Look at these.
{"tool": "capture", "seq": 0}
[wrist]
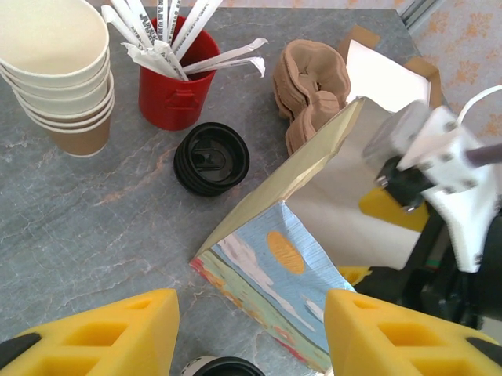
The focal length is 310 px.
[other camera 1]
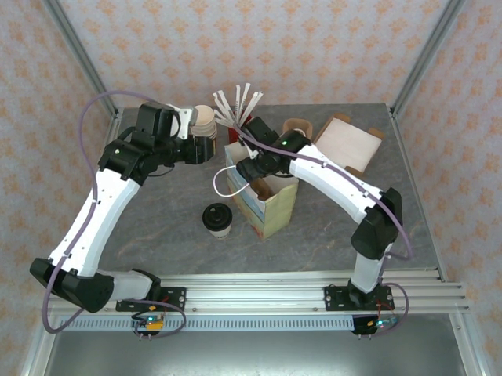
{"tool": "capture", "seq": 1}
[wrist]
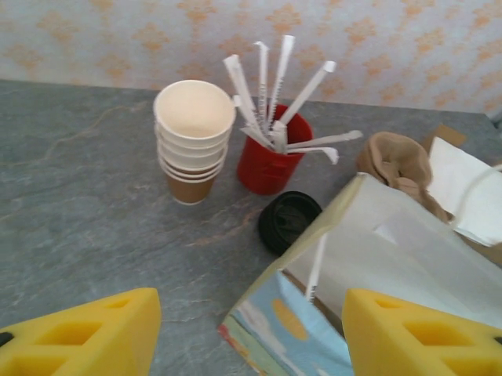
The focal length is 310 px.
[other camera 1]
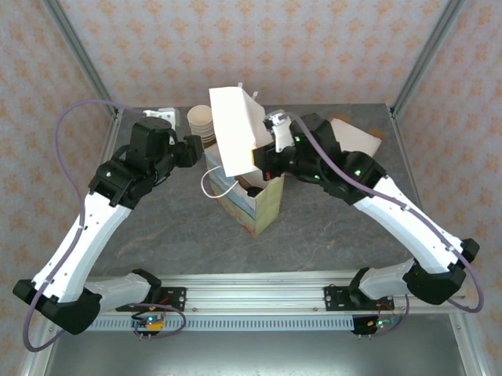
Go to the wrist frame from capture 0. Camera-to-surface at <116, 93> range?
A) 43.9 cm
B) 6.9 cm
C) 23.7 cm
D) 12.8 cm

A)

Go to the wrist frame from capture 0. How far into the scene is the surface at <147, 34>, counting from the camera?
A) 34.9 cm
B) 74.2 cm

A)

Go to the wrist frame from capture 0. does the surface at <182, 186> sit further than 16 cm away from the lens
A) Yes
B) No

A)

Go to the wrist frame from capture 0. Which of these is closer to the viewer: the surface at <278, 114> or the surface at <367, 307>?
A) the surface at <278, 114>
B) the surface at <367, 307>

B)

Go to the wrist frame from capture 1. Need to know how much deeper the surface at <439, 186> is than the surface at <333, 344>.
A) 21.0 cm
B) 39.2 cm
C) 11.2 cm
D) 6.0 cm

B)

